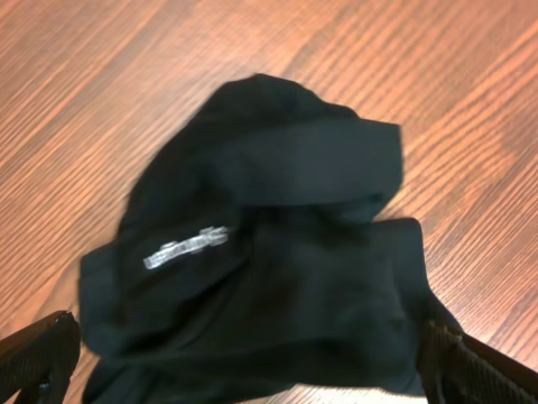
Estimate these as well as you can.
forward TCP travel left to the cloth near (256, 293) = 10.0 centimeters
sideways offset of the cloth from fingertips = 0.3 centimeters to the right
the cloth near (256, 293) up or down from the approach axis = down
